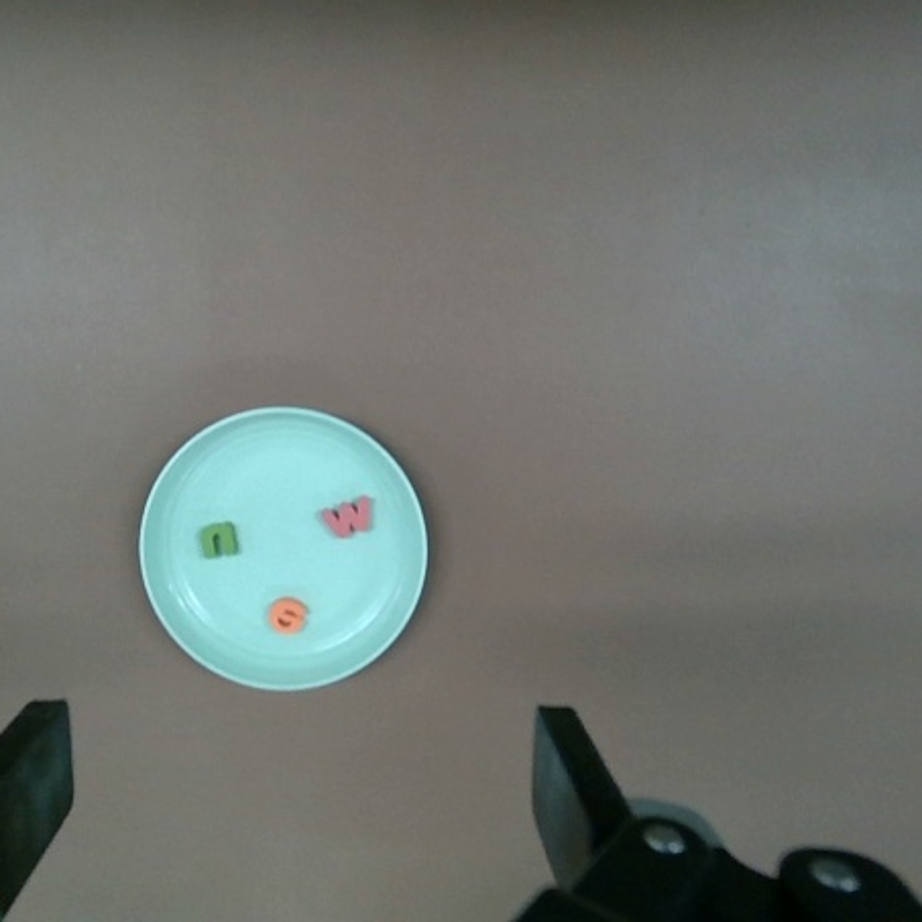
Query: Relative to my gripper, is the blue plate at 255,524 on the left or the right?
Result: Left, I think.
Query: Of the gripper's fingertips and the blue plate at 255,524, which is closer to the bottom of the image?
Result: The gripper's fingertips are nearer the bottom of the image than the blue plate at 255,524.
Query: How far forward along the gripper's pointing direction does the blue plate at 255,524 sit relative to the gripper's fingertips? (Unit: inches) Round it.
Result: 16 inches from the fingertips.
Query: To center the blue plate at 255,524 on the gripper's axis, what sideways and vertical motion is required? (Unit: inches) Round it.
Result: Shift 2 inches left and 2 inches down.
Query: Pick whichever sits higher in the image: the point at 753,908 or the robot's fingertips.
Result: In the image, the robot's fingertips appear higher than the point at 753,908.
